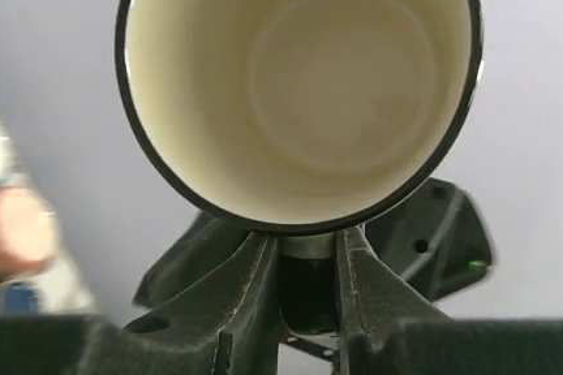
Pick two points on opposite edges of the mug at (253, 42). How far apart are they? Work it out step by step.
Physical size ≈ 8.8 cm
Edge pixels: (116, 42), (480, 42)
Apparent size = 480 - 116 = 364 px
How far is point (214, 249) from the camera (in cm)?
22.1
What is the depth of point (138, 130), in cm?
12.7
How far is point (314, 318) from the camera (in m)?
0.138
